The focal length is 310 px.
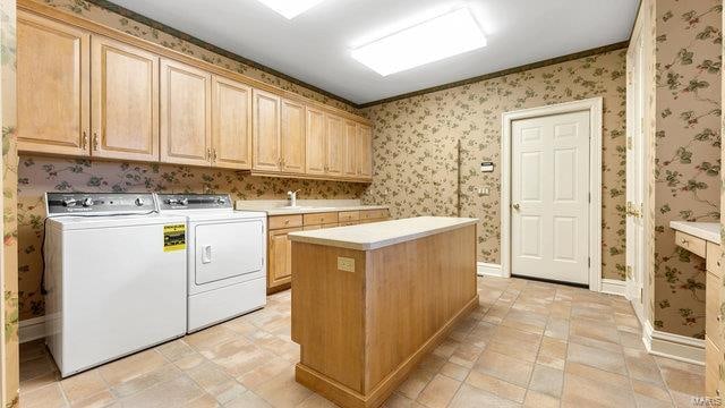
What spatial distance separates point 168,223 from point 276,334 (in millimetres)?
1146

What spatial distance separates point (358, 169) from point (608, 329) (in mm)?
3492

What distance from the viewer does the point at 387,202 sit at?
16.4 feet

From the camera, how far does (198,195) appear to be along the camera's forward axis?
9.87 ft

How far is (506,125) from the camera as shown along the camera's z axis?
383 cm

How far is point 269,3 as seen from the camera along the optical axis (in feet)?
7.60

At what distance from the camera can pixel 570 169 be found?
350cm

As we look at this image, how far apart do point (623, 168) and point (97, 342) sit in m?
4.72

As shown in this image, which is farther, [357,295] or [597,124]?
[597,124]

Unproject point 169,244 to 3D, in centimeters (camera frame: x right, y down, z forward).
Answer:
(-140, 29, 222)

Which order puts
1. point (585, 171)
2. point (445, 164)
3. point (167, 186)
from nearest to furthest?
point (167, 186)
point (585, 171)
point (445, 164)

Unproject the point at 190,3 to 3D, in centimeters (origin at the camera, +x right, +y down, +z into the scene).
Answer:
(-141, -165, 253)

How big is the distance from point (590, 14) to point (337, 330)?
3.34 m

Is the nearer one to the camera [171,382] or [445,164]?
[171,382]

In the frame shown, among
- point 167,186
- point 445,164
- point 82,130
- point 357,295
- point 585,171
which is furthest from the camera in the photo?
point 445,164

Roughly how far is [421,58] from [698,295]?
2866mm

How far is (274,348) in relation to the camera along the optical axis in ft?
6.98

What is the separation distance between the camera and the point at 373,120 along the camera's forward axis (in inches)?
203

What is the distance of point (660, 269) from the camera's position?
2.03 meters

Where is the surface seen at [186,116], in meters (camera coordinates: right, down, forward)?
(-1.56, -0.78, 2.72)

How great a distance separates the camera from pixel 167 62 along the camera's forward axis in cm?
258

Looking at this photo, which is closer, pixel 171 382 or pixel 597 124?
pixel 171 382

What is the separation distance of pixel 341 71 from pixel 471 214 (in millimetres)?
2535
